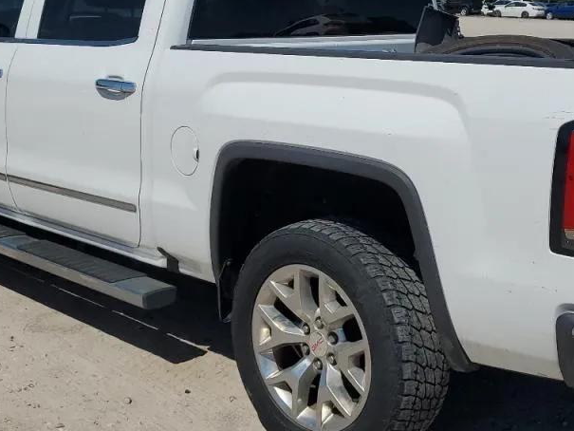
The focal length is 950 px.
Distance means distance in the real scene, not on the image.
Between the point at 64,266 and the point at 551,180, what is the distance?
2.40 m

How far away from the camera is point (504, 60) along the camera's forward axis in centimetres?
276

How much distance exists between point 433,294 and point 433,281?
0.04 m

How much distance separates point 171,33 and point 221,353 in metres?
1.55

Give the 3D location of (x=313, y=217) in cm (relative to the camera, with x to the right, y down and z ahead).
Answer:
(11, 1, 380)

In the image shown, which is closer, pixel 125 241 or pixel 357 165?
pixel 357 165

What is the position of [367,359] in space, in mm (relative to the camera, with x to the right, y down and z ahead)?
(269, 474, 3199)

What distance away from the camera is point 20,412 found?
12.9ft

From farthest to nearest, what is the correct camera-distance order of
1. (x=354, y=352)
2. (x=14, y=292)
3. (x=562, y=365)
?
(x=14, y=292)
(x=354, y=352)
(x=562, y=365)

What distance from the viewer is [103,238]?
4.35 m

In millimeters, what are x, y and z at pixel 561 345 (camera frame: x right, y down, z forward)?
(786, 369, 2732)

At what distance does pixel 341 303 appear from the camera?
3.33 meters

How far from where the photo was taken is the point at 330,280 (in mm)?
3283

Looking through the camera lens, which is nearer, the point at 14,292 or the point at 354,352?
the point at 354,352

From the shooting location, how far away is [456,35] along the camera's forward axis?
4754 mm

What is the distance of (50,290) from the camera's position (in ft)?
17.8

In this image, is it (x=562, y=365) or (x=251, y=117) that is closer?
(x=562, y=365)

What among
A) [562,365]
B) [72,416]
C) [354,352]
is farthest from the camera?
[72,416]

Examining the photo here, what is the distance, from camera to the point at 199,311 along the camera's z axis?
17.0 ft

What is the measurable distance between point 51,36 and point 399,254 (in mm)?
2179

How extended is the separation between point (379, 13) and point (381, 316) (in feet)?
7.21

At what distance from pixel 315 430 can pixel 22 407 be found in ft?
4.21

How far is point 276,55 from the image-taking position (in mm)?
3388
